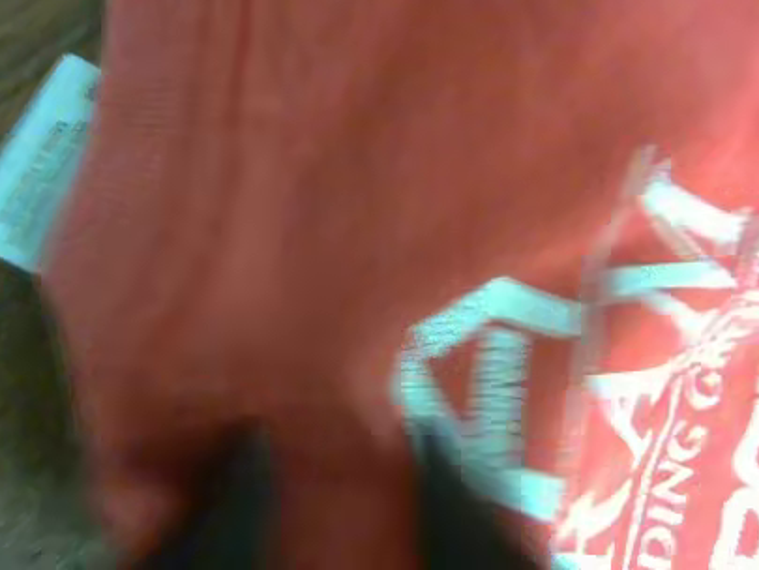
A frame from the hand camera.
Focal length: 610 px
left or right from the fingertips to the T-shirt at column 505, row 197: right
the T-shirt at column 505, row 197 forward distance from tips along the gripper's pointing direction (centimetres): 3.2
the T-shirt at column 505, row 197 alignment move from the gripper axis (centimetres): right 3.0 / up 2.9
